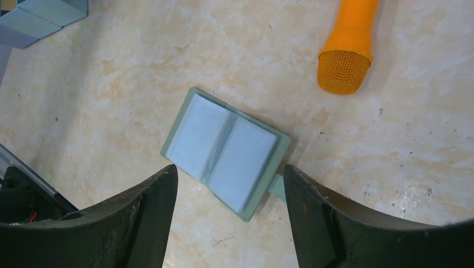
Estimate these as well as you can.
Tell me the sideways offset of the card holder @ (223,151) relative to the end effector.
0.5 inches to the left
